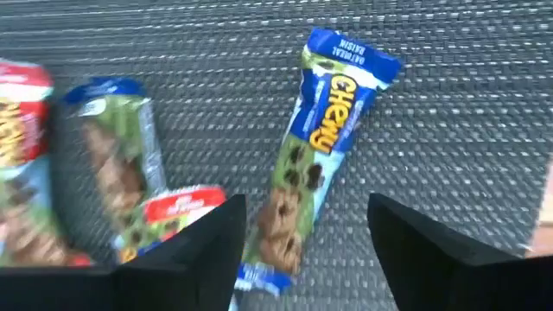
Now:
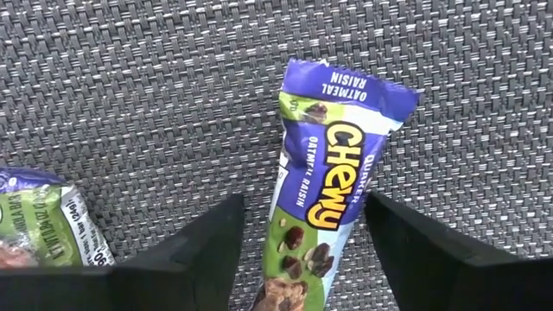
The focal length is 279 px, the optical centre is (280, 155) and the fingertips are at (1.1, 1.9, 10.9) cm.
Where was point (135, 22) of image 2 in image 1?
out of view
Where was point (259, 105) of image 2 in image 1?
[287, 61]
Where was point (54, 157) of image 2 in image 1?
[137, 80]
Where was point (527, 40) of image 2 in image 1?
[494, 37]
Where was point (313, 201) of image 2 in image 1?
[315, 128]
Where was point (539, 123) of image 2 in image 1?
[501, 106]
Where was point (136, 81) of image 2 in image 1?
[204, 33]
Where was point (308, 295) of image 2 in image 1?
[302, 204]
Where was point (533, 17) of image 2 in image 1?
[499, 21]
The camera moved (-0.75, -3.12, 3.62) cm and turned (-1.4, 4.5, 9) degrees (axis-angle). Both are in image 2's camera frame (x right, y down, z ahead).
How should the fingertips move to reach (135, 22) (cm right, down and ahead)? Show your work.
Same point in image 1: out of view, so can't triangulate
Estimated depth ~ 9.2 cm
Right of the camera = (x - centre x) * depth / focal length = (135 - 280) * 9.2 / 279 = -4.8 cm
Down from the camera = (y - centre y) * depth / focal length = (22 - 155) * 9.2 / 279 = -4.4 cm
Offset = (right, down, depth) - fingertips = (-4.8, -4.4, 9.2) - (1.1, 1.9, 10.9) = (-5.9, -6.3, -1.7) cm
Between the fingers? no
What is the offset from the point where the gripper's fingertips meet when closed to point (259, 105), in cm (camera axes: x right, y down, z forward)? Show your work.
Same point in image 1: (287, 61)
Lens distortion: small
Without the rotation = (287, 61) rotated by (1.4, -4.5, -9) degrees = (250, 55)
Disparity in y = 55 - 105 = -50 px
Pixels from centre = 55 - 155 = -100 px
Depth = (focal length * move down - pixels from centre * move ahead) / disparity = (279 * (-3.12) - (-100) * 3.62) / (-50) = (-870.48 - (-362)) / (-50) = -508.48 / (-50) = 10.2 cm
Right of the camera = (x - centre x) * depth / focal length = (259 - 280) * 10.2 / 279 = -0.8 cm
Down from the camera = (y - centre y) * depth / focal length = (105 - 155) * 10.2 / 279 = -1.8 cm
Offset = (right, down, depth) - fingertips = (-0.8, -1.8, 10.2) - (1.1, 1.9, 10.9) = (-1.9, -3.7, -0.7) cm
Between the fingers? no
